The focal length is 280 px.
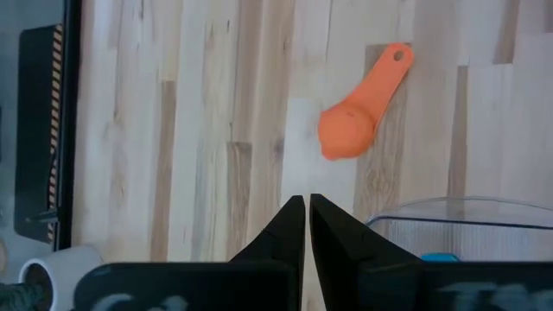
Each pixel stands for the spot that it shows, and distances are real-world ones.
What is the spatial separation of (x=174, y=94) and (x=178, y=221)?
187 mm

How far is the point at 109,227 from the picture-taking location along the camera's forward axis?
1.530ft

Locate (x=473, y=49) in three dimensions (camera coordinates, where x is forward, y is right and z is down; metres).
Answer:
(0.268, 0.189, -0.106)

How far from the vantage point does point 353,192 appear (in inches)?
12.34

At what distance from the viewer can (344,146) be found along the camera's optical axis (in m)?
0.294

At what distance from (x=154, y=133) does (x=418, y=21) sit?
378mm

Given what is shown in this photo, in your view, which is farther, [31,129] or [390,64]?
[31,129]

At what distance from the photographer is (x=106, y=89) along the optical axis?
18.38 inches

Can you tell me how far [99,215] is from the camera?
47.6 centimetres

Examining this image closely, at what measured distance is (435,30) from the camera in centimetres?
28.1

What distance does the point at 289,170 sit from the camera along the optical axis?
0.343 metres

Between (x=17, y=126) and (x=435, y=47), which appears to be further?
(x=17, y=126)

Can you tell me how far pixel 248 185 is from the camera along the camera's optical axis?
0.365 metres

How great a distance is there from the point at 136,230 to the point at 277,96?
0.310 metres

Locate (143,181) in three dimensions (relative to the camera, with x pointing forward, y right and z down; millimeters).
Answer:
(436, -213, 36)

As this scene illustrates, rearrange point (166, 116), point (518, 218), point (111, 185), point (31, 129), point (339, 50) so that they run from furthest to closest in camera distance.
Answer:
point (31, 129), point (111, 185), point (166, 116), point (339, 50), point (518, 218)

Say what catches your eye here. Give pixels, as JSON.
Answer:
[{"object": "clear basket", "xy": [457, 219]}]
